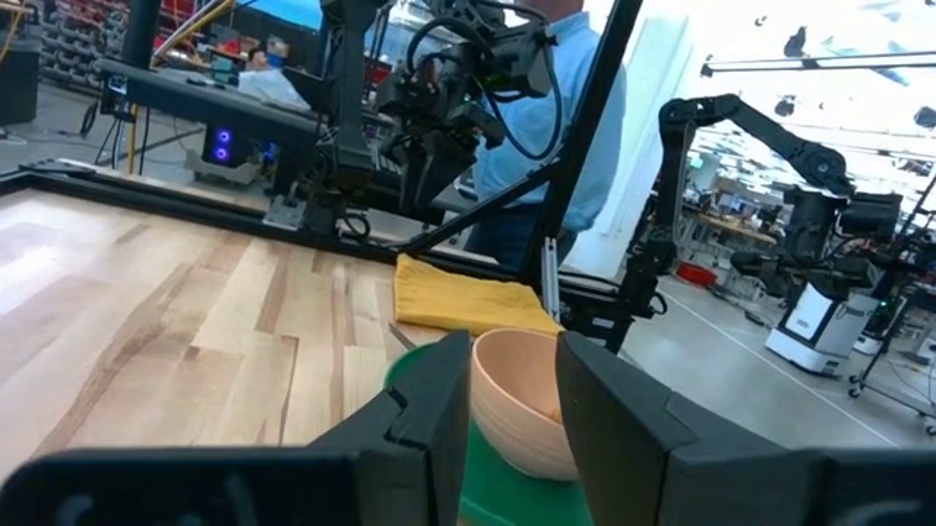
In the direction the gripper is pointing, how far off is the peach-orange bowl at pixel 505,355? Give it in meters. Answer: approx. 0.270 m
